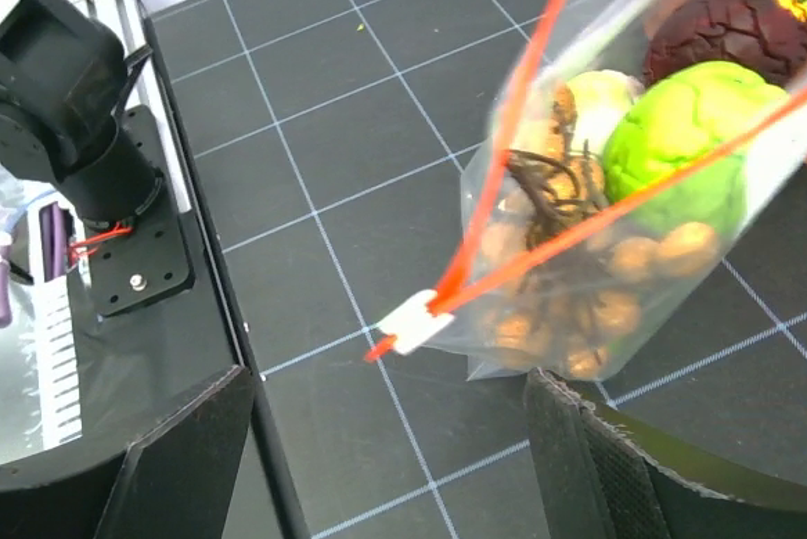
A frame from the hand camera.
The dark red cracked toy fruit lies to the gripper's right.
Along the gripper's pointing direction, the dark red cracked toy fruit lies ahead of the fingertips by 153 millimeters.
